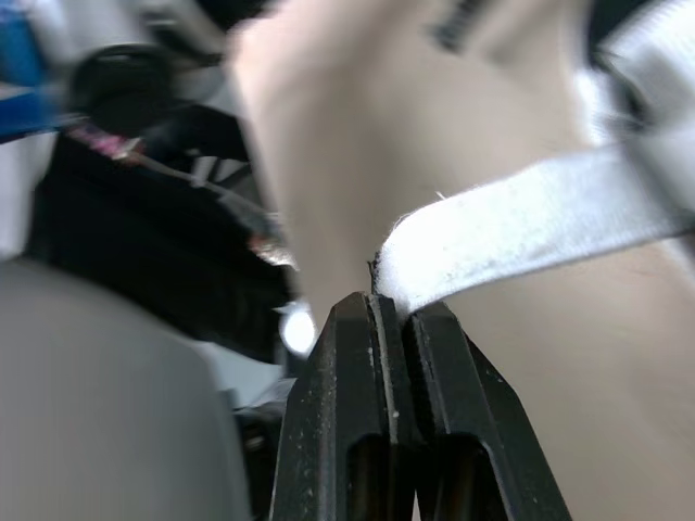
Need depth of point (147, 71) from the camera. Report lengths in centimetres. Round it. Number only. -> 25
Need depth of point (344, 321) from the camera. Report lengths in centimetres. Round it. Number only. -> 7
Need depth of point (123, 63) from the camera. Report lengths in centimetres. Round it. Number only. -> 24
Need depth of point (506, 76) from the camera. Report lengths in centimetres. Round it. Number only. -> 22
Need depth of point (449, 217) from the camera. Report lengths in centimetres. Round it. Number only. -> 7
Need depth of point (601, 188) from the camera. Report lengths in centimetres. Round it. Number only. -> 7
